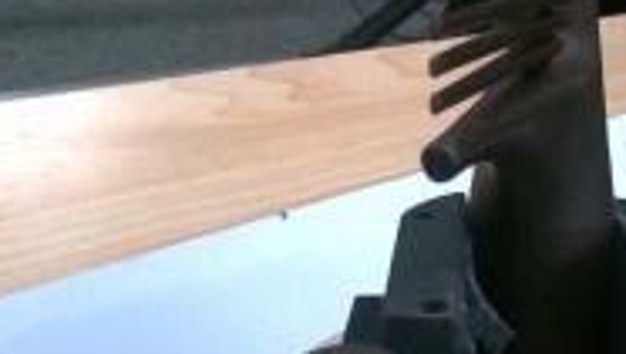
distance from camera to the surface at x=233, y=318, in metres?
0.250 metres
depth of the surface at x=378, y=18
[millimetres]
1536 millimetres
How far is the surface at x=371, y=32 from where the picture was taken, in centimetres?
153.9 centimetres
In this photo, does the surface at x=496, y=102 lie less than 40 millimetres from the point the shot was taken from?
nope
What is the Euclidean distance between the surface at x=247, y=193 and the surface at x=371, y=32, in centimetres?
126.6 centimetres
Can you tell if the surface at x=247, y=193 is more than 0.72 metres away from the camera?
nope
